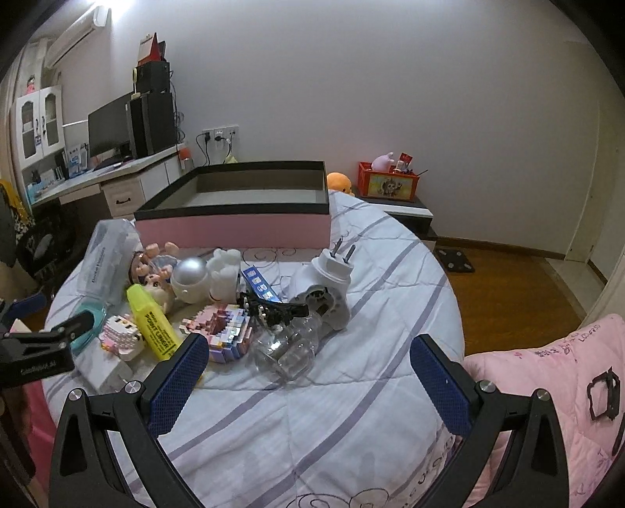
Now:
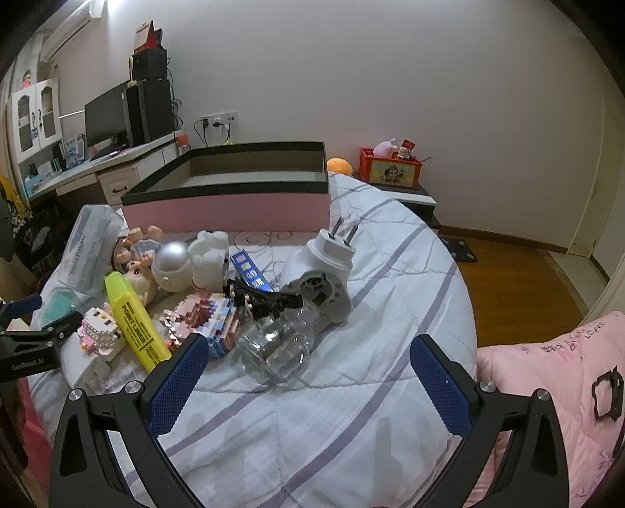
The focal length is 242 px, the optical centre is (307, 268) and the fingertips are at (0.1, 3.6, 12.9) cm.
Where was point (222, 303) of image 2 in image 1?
[238, 313]
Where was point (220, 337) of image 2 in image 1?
[237, 342]
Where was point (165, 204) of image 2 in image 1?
[176, 222]
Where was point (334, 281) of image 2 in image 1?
[335, 293]
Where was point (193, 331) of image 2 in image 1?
[212, 337]
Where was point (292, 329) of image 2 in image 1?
[299, 335]
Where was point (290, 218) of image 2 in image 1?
[294, 236]
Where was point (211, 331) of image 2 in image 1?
[228, 337]
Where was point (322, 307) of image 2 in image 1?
[324, 316]
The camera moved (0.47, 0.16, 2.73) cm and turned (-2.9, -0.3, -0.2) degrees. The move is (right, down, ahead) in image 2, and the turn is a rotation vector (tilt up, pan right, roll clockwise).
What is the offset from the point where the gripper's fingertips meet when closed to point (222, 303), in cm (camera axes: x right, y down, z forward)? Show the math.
Match in image 1: (238, 313)
Lens distortion: small
Without the rotation = (238, 313) rotated by (2.9, 0.3, 0.2) degrees = (240, 300)
Disparity in x = 240 - 222 = 18 px
Pixels from centre = 240 - 307 = -67 px
Depth = (focal length * move right - pixels from centre * move ahead) / disparity = (242 * 0.47 - (-67) * 2.73) / 18 = (113.74 - (-182.91)) / 18 = 296.65 / 18 = 16.5 cm
Right of the camera: about -6.1 cm
Down from the camera: about 2.5 cm
Offset = (right, down, depth) - fingertips = (-6.1, 2.5, 16.5) - (0.1, 3.6, 12.9) = (-6.2, -1.1, 3.6) cm
Between the fingers? no
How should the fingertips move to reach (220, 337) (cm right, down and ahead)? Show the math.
Match in image 1: (237, 342)
Lens distortion: too large to triangulate
Depth: about 14.6 cm
Right of the camera: about -5.6 cm
Down from the camera: about 4.6 cm
Offset = (right, down, depth) - fingertips = (-5.6, 4.6, 14.6) - (0.1, 3.6, 12.9) = (-5.7, 1.0, 1.7) cm
Between the fingers? no
